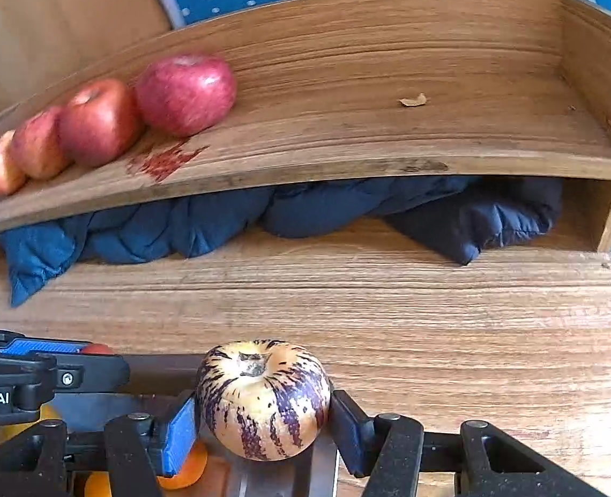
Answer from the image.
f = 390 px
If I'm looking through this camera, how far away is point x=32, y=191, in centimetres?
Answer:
29.4 cm
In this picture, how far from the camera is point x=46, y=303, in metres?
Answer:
0.286 m
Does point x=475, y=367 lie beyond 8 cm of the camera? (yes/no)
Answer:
yes
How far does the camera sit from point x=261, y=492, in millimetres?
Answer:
154 mm
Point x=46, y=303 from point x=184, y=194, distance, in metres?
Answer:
0.170 m
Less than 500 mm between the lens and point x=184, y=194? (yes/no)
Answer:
yes
